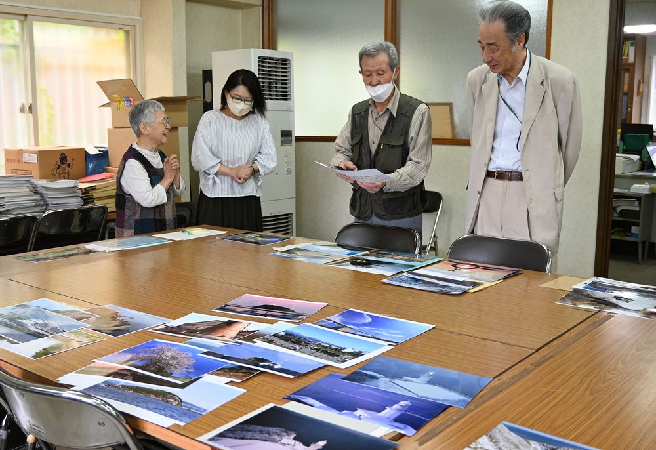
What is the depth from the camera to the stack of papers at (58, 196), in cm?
479.3
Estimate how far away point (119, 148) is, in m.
5.480
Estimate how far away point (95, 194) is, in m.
5.105
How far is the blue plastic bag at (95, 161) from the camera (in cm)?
548.0
